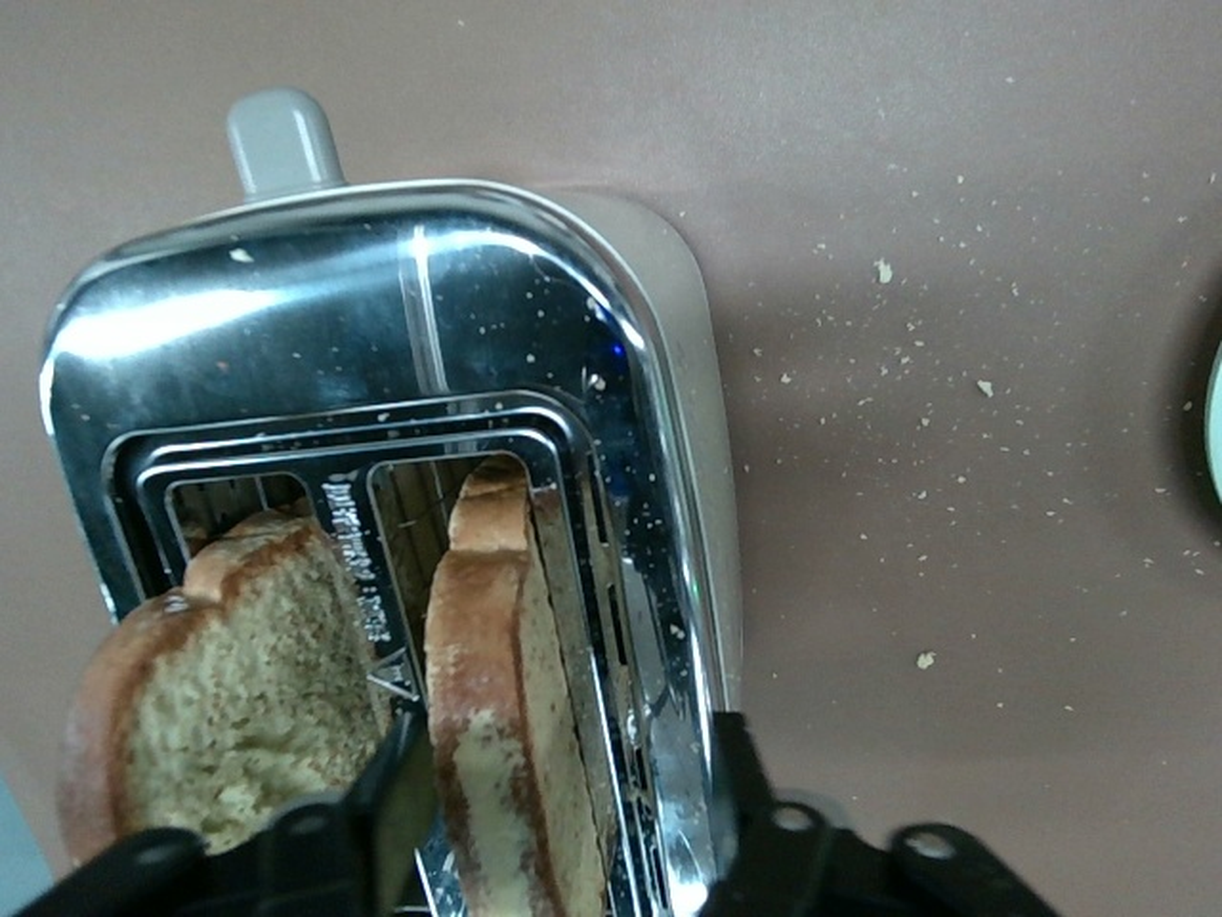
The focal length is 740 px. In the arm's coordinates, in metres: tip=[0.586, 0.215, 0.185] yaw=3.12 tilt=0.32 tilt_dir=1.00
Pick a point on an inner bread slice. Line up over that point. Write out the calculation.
Inner bread slice: pixel (497, 707)
Going straight down, the gripper lands at: (570, 746)
Offset right in the image ≈ -0.005 m
Offset up in the image ≈ 0.032 m
Image right, in the arm's axes = (cos(yaw), sin(yaw)) = (cos(3.12), sin(3.12)) = (-1.000, 0.022)
Image up, in the arm's axes = (-sin(yaw), cos(yaw)) = (-0.022, -1.000)
Move = offset right × image right + offset up × image up = -0.005 × (-1.000, 0.022) + 0.032 × (-0.022, -1.000) = (0.004, -0.032) m
Goal = tip + move = (0.586, 0.215) + (0.004, -0.032) = (0.590, 0.183) m
Distance to move = √(0.004² + (-0.032)²) = 0.032 m
Lined up already (within 0.02 m)? 0.032 ≥ 0.02, so no
